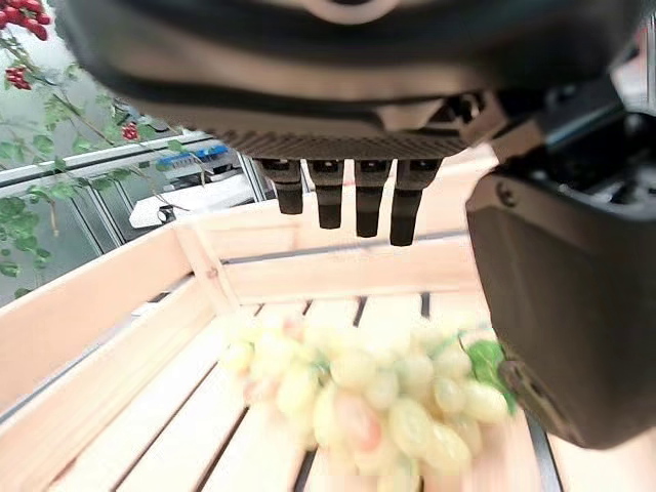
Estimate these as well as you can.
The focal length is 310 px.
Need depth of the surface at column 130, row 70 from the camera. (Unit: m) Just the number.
0.050

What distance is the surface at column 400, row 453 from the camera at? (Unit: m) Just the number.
0.157

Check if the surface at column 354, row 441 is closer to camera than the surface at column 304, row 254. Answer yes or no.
Yes

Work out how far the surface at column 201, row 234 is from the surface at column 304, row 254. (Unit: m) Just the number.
0.131

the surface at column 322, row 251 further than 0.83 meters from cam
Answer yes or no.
No

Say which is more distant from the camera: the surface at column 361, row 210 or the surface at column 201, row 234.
surface at column 201, row 234

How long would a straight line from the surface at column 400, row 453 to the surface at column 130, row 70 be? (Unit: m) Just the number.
0.181

